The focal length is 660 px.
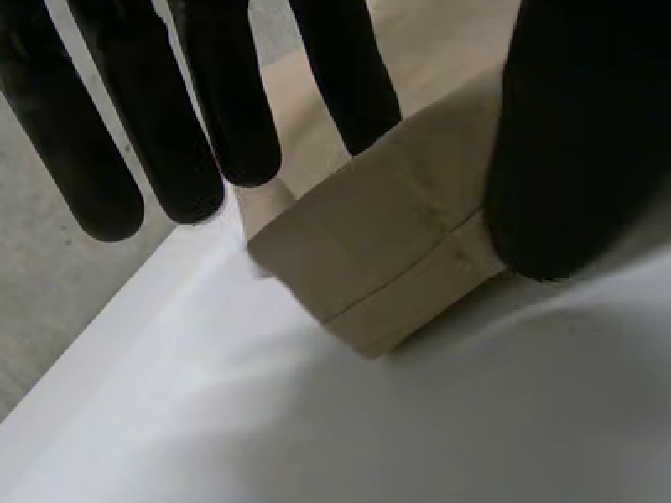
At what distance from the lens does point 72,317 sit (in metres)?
0.494

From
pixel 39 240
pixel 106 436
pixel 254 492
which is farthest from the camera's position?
pixel 39 240

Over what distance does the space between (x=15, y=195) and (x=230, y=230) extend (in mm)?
211

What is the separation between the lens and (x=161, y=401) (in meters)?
0.239

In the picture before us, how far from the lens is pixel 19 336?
18.22 inches

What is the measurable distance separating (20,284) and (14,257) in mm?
21

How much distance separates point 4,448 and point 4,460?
0.026 m

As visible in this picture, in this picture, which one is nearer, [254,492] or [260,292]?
[254,492]

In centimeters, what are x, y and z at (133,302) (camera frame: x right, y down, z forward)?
(-13.4, 3.4, 42.8)

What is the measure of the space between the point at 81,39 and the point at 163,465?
47.3 centimetres

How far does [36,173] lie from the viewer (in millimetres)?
506

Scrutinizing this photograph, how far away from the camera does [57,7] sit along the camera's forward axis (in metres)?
0.557

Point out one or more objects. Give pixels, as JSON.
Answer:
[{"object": "hem", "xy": [384, 252]}]

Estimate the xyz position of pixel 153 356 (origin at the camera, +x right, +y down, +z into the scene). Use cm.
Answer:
(-8.1, 4.7, 28.9)

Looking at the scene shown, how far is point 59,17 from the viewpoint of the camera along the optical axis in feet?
1.826

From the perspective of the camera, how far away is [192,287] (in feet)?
1.118

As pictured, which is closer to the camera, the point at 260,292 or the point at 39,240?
the point at 260,292

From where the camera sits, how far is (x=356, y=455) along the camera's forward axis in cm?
14.5
